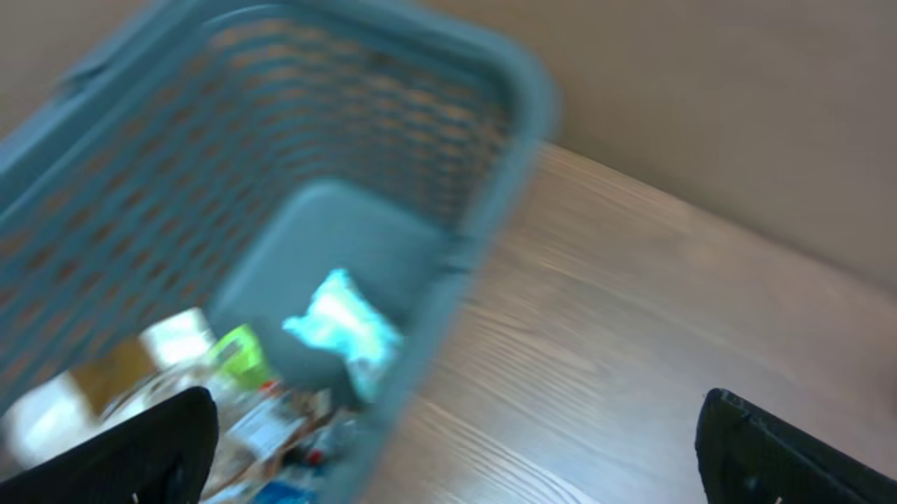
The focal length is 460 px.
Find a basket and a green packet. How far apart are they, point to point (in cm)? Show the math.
Basket: pixel (282, 140), depth: about 47.9 cm
Green packet: pixel (238, 354), depth: about 44.0 cm
Difference in the image plane: about 21.9 cm
Depth difference = 47.9 - 44.0 = 3.9 cm
Distance = sqrt(difference in the image plane^2 + depth difference^2) = sqrt(21.9^2 + 3.9^2) = 22.2 cm
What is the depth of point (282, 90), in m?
0.429
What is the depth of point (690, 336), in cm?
51.3
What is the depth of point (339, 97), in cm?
42.2
